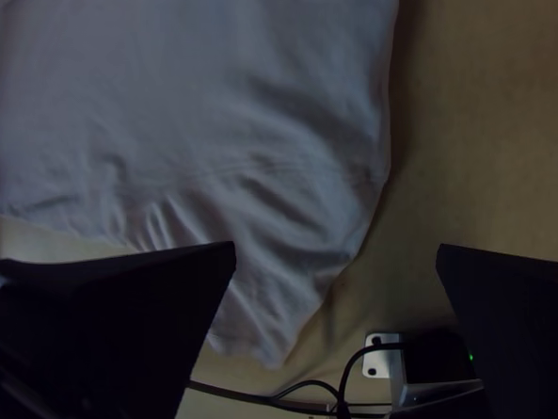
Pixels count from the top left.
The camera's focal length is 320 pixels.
Q1. Range to the surface at 297,181? A rough figure will do. Tell me briefly.
A1. That's 0.20 m.

Q2. For this image, determine the depth of the surface at 373,8. A rough figure will do. Tell me briefly.
A2. 0.15 m, roughly.

Q3. Quick one: depth of the surface at 225,196? A rough figure will do. Tell me briefly.
A3. 0.22 m from the camera.

Q4. how far between the surface at 253,244 and the surface at 447,1
A rough figure will do. Tell me briefly.
A4. 0.20 m or so.

Q5. i need the depth for the surface at 447,1
A rough figure will do. Tell me briefly.
A5. I'd say 0.14 m.

